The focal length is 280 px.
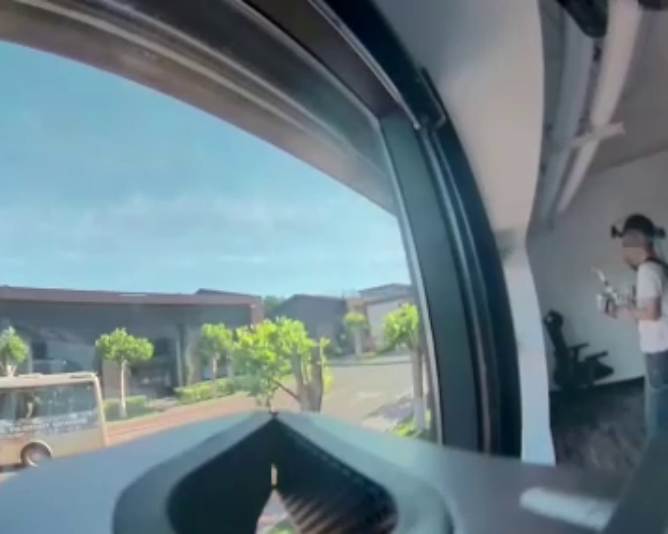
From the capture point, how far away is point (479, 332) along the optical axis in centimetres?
43.9

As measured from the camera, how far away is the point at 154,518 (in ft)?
0.123

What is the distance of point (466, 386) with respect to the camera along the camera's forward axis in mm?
421

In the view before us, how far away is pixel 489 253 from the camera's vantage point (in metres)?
0.466

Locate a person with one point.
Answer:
(648, 323)

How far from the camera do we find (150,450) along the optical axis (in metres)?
0.058

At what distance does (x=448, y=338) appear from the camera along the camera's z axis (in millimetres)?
446

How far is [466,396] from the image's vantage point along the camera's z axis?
1.370 feet
